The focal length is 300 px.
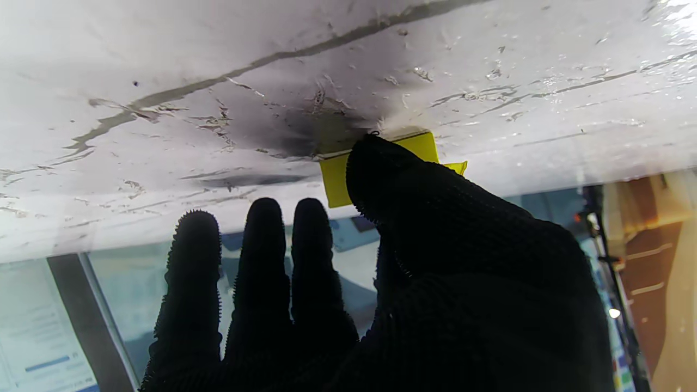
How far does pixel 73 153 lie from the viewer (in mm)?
65

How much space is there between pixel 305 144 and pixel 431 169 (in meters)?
0.036

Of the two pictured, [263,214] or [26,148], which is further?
[263,214]

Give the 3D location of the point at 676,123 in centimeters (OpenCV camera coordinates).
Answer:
(19.0, -4.1, 16.4)

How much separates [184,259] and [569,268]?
10.5 cm

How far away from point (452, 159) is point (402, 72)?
88mm

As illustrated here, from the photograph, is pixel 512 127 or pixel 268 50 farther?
pixel 512 127

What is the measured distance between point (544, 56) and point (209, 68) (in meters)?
0.068

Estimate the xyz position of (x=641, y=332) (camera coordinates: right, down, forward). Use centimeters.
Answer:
(105.2, 47.6, 101.5)

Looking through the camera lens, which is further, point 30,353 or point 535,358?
point 30,353

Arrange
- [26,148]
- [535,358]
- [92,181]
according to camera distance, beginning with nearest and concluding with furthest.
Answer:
[535,358], [26,148], [92,181]

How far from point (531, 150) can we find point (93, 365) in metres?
0.573

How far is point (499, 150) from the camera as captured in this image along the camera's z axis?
13.0cm

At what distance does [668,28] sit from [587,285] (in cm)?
6.3

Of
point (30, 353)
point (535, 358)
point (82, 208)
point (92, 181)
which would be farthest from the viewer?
point (30, 353)

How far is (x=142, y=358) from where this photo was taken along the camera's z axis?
43.8cm

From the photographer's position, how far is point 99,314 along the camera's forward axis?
430mm

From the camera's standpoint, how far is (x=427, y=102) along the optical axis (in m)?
0.069

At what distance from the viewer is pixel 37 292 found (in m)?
0.404

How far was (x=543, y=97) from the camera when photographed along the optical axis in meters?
0.078

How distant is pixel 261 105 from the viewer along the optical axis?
6.0cm

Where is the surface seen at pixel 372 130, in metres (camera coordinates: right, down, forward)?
(0.009, -0.018, 0.082)

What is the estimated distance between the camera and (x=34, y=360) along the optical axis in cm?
38.3
